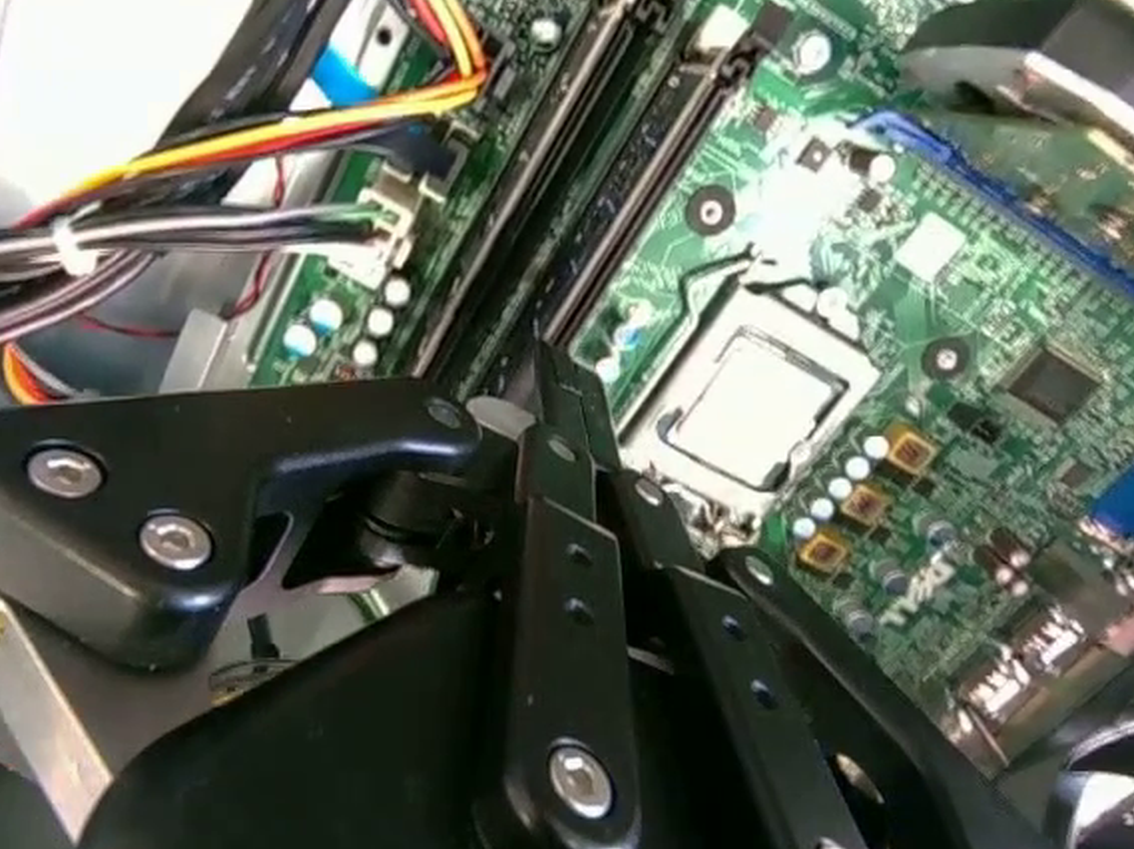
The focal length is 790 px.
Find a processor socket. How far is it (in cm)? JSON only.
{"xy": [762, 387], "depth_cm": 20.3}
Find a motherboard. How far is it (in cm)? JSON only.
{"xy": [820, 218], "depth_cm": 18.8}
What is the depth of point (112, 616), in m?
0.069
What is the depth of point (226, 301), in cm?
21.2
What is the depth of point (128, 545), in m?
0.070
